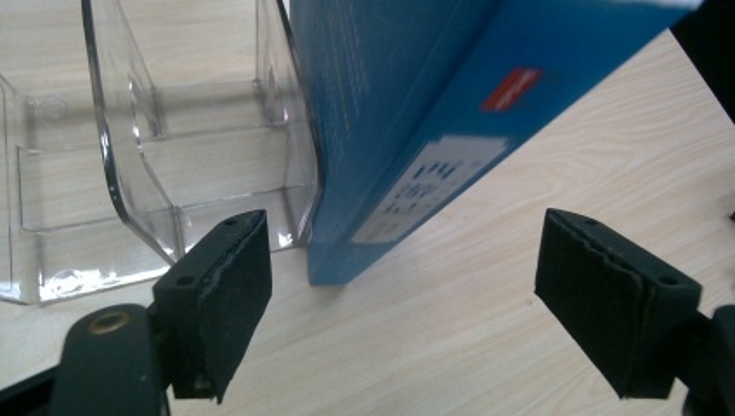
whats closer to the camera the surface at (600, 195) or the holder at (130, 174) the holder at (130, 174)
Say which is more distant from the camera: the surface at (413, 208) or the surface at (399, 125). the surface at (413, 208)
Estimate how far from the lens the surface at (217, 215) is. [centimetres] about 26.2 centimetres
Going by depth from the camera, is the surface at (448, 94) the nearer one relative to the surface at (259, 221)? yep
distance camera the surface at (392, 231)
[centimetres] about 15.1 centimetres
